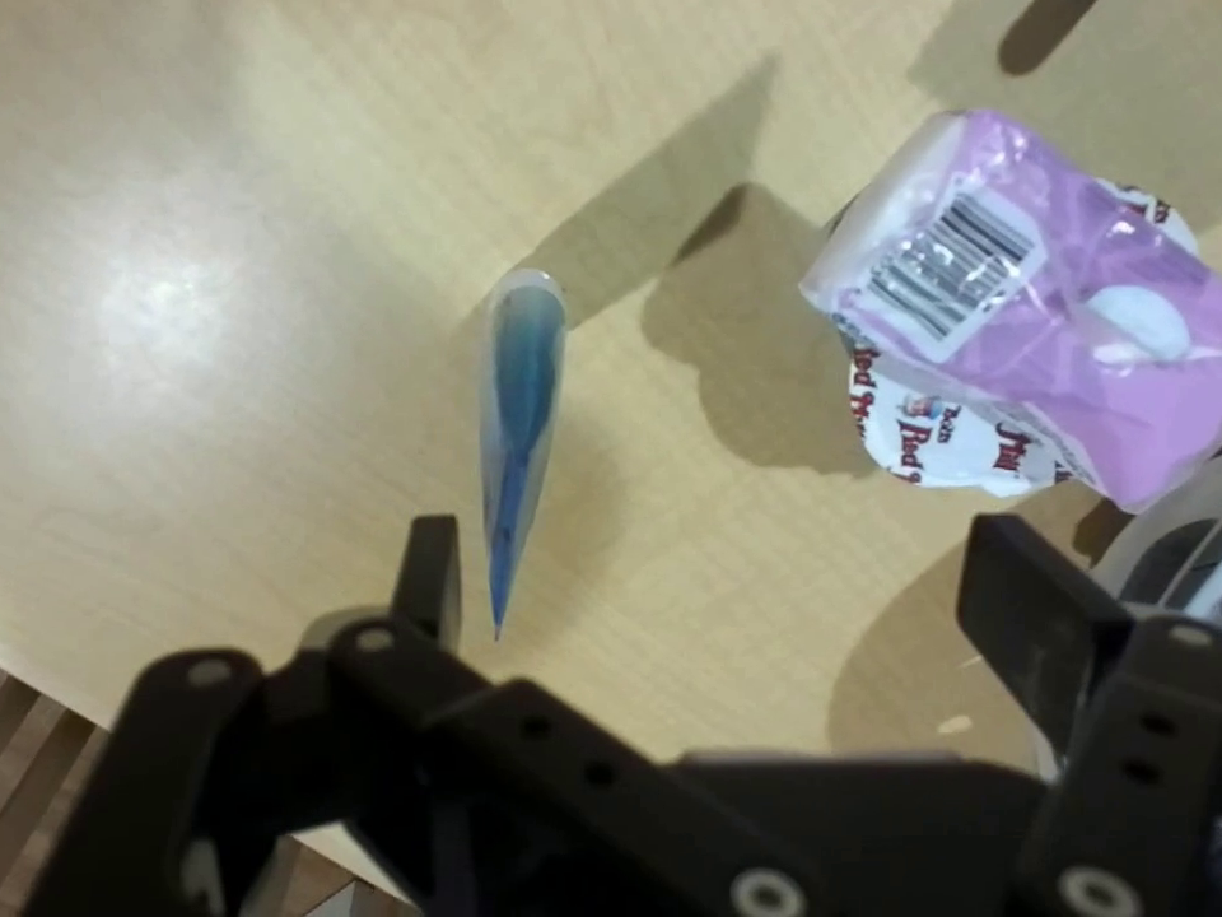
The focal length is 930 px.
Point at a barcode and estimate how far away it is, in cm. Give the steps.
Pixel: (940, 278)
Edge pixels: (925, 230), (994, 302)
Size in the image = √((994 - 925)² + (302 - 230)²) = 100 px
Real size ≈ 2.4 cm
Depth = focal length · real size / size in the image = 930 · 2.4 / 100 = 22.3 cm
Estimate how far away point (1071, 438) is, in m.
0.25
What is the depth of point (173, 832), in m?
0.08
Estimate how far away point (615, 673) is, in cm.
43.6
